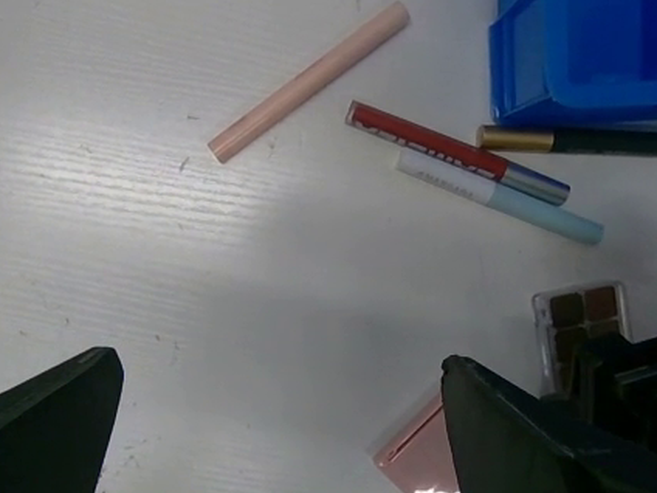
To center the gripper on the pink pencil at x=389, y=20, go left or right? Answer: right
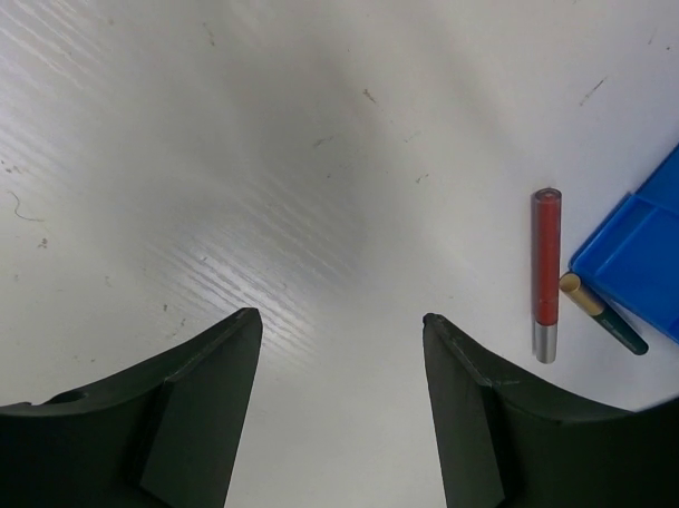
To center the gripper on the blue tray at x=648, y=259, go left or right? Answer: right
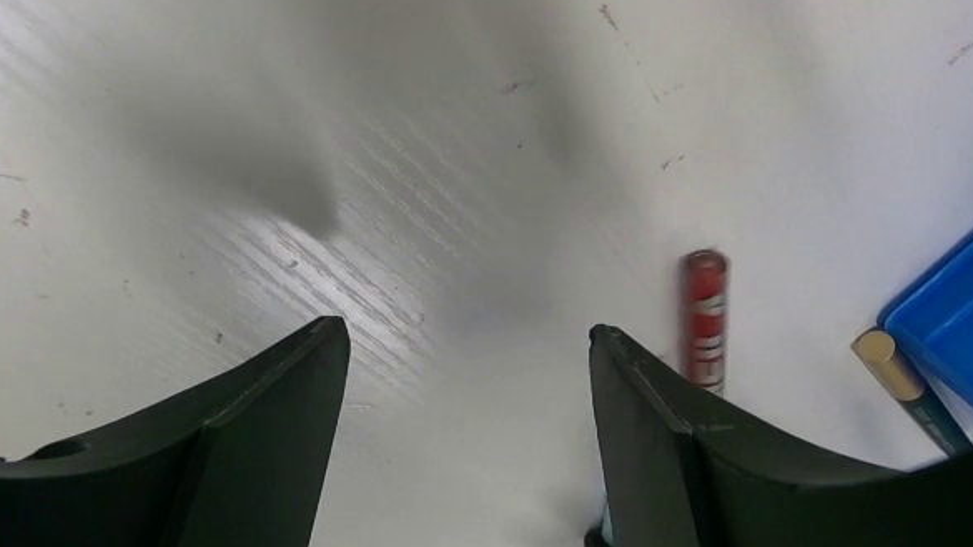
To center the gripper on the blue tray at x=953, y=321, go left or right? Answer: right
